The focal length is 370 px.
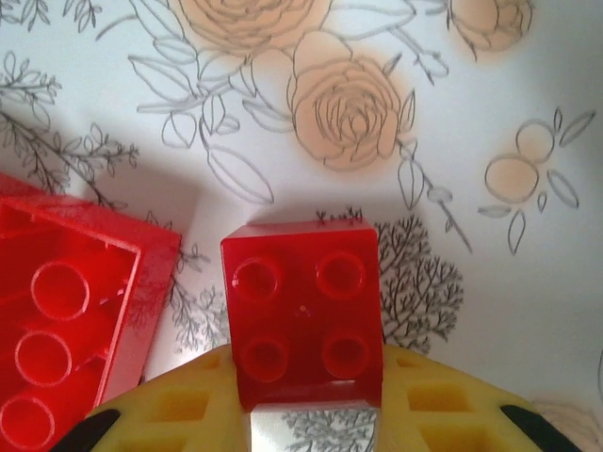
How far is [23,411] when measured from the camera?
82 mm

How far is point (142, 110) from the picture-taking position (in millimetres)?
92

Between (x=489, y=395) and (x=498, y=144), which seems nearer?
(x=489, y=395)

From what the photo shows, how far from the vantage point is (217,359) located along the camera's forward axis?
0.271ft

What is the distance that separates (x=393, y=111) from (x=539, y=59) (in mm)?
35

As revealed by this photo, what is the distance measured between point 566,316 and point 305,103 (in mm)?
85

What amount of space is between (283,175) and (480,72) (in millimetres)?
53

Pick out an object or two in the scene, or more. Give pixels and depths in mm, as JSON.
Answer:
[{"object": "small red lego", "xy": [303, 315], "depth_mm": 75}]

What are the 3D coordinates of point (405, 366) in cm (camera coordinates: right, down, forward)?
(2.2, 3.1, 8.0)

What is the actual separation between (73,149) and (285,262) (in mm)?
66

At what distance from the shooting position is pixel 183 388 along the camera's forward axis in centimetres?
6.9

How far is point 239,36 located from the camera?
8.9 cm

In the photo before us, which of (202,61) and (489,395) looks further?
(202,61)

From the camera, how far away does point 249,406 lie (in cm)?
7.2

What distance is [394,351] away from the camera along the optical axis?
86 millimetres

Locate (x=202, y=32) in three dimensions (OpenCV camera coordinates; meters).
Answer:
(-0.025, -0.047, 0.089)

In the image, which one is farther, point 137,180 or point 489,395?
point 137,180

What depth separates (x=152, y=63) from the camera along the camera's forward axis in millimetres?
91
